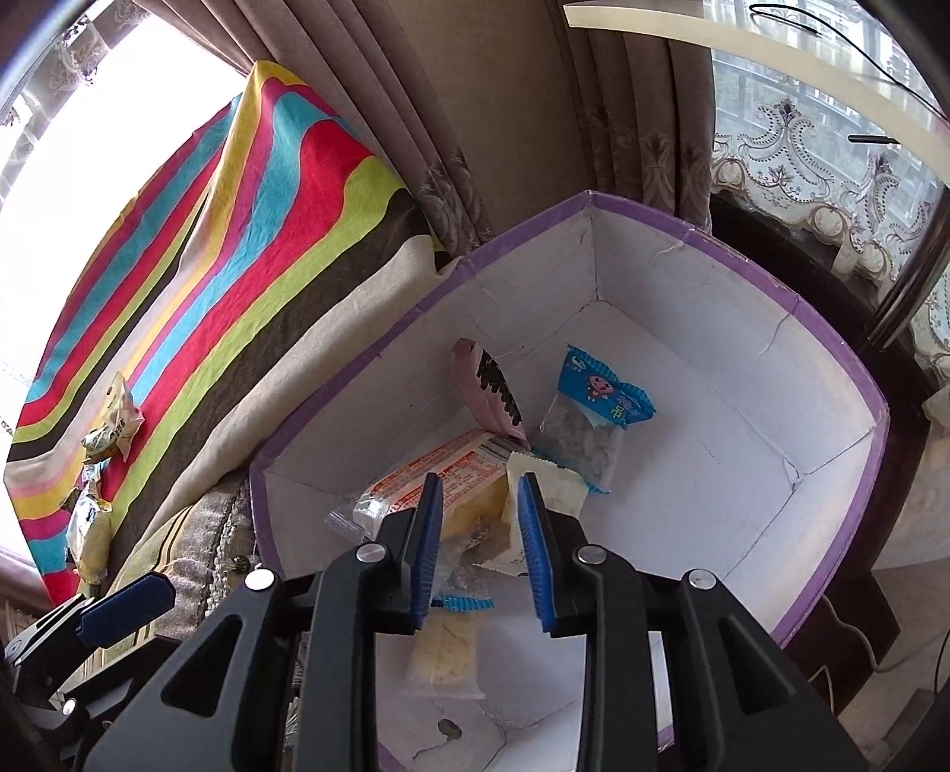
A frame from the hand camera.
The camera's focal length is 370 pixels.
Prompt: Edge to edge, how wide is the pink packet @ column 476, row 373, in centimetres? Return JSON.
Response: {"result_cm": 2.9}

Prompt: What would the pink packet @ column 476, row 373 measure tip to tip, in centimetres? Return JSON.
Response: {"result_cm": 7.3}

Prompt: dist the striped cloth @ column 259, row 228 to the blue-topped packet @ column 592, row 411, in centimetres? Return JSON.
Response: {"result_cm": 34.4}

